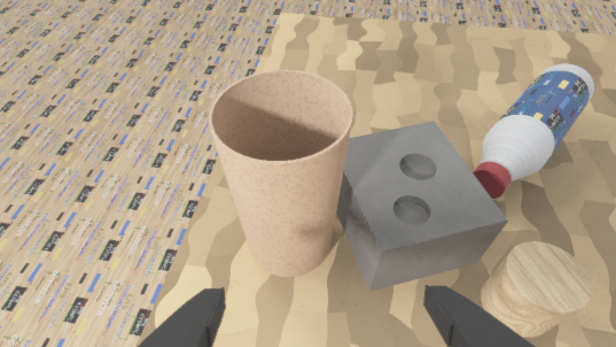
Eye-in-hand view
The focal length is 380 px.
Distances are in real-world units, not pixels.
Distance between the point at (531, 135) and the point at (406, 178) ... 12.9 cm
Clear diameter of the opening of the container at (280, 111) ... 7.9 cm
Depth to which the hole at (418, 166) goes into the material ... 0.9 cm
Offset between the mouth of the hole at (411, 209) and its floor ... 0.8 cm
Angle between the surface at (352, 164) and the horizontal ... 0 degrees
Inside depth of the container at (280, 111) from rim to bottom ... 13.4 cm
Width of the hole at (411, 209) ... 2.6 cm
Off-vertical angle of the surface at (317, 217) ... 3 degrees
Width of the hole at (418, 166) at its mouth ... 2.8 cm
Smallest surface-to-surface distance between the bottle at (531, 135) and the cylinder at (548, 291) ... 5.9 cm
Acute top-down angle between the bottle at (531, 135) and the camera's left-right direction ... 49 degrees
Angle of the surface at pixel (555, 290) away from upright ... 90 degrees
